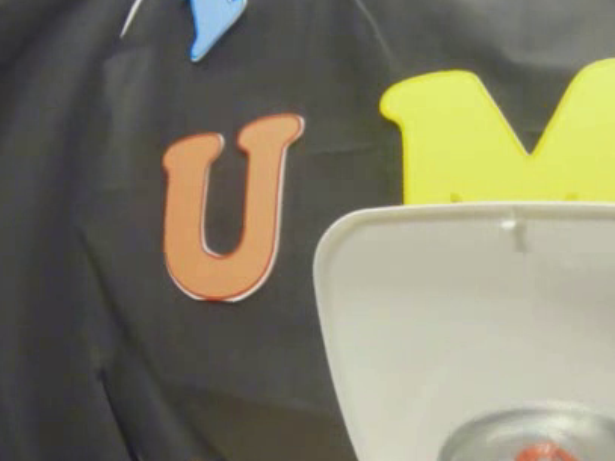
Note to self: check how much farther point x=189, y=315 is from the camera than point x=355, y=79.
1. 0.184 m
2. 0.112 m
1
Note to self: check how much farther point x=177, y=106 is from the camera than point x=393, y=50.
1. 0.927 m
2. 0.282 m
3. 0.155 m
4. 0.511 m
2
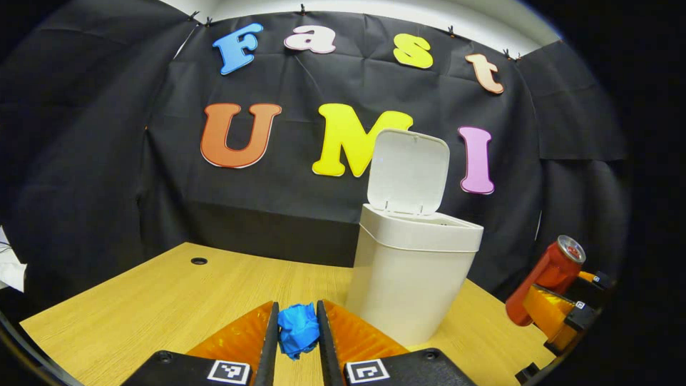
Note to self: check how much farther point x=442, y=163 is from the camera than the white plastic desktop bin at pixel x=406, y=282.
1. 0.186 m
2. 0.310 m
1
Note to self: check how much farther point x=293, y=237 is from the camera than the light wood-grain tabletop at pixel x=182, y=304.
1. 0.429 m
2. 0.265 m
1
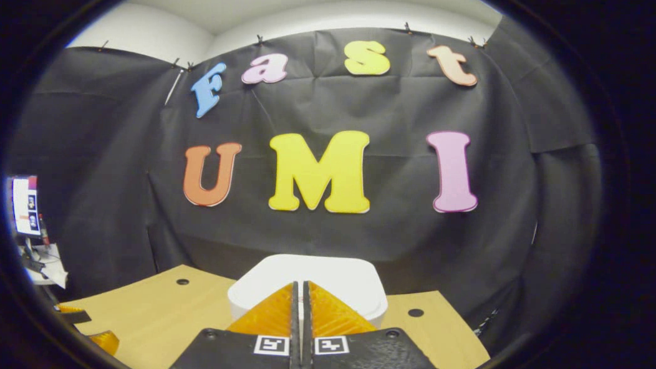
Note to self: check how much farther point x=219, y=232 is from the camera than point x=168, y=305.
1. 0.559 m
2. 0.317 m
2
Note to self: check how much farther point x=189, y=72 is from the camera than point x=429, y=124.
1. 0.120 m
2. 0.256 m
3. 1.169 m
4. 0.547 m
2
